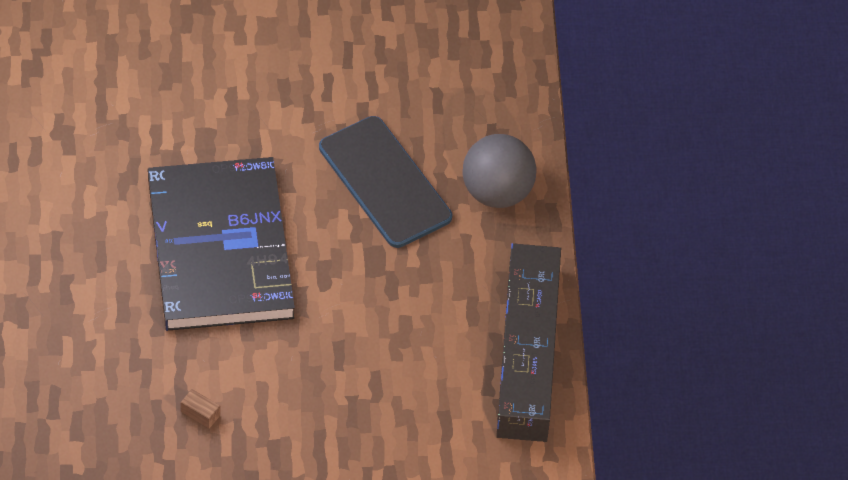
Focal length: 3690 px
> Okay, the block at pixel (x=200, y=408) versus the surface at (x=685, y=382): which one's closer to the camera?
That would be the block at pixel (x=200, y=408).
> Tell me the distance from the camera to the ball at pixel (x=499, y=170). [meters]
That's 3.45m.
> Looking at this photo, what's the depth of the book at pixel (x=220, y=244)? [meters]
Around 3.44m.
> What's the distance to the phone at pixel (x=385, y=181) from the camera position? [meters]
The depth is 3.51m.
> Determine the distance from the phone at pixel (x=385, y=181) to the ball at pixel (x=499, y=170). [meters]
Close to 0.12m.
